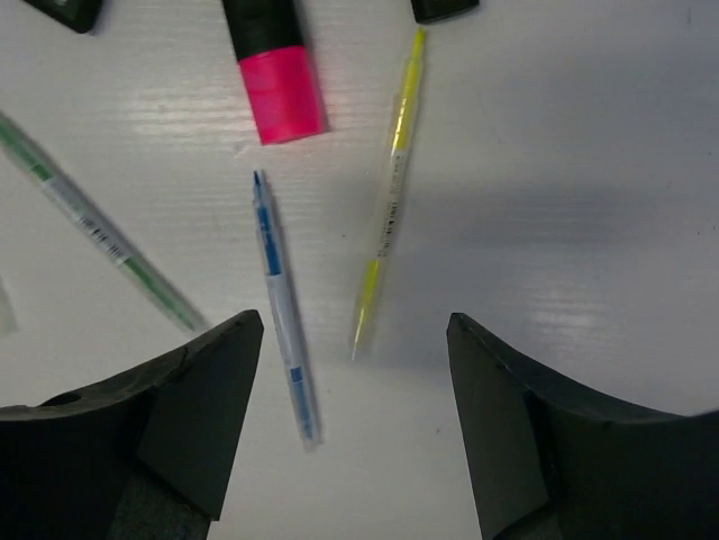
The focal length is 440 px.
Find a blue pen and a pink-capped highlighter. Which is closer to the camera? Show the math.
Blue pen: at (293, 351), depth ≈ 21.8 cm
Pink-capped highlighter: at (275, 66), depth ≈ 16.4 cm
Comparison: 16.4 < 21.8
Closer: pink-capped highlighter
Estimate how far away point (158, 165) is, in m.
0.20
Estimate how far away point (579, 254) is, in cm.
19.2
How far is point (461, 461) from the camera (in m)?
0.23
